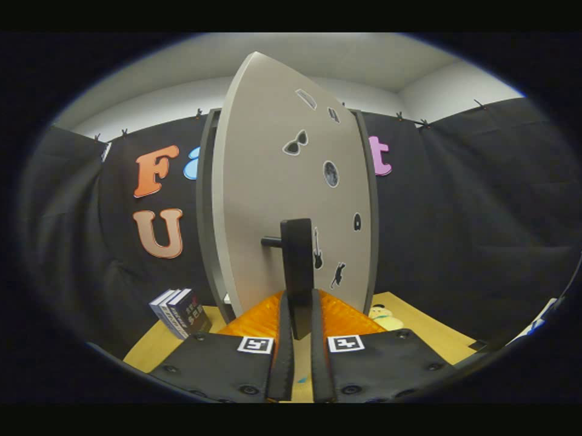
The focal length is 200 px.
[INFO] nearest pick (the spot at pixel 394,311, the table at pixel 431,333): the table at pixel 431,333
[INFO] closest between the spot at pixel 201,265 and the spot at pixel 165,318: the spot at pixel 165,318
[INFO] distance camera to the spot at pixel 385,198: 103.4 cm
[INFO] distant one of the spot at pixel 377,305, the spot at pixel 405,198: the spot at pixel 405,198
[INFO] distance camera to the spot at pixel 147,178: 89.7 cm
